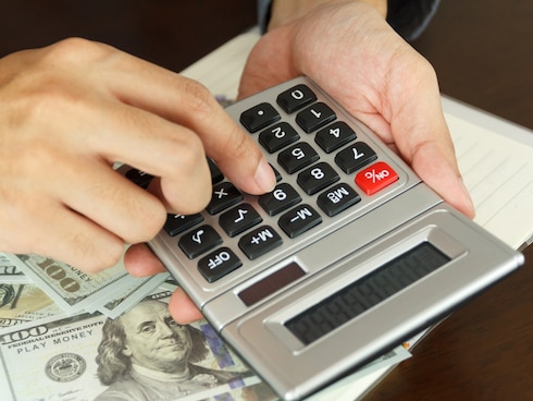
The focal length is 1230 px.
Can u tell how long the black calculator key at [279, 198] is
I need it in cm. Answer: Taking its longest dimension, the black calculator key at [279, 198] measures about 1.8 centimeters.
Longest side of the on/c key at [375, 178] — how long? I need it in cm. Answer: End to end, the on/c key at [375, 178] spans about 1.9 centimeters.
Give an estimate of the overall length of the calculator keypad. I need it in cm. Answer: The length of the calculator keypad is about 9.8 centimeters.
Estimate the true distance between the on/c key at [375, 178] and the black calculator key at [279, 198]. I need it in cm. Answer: The on/c key at [375, 178] and the black calculator key at [279, 198] are 4.7 centimeters apart.
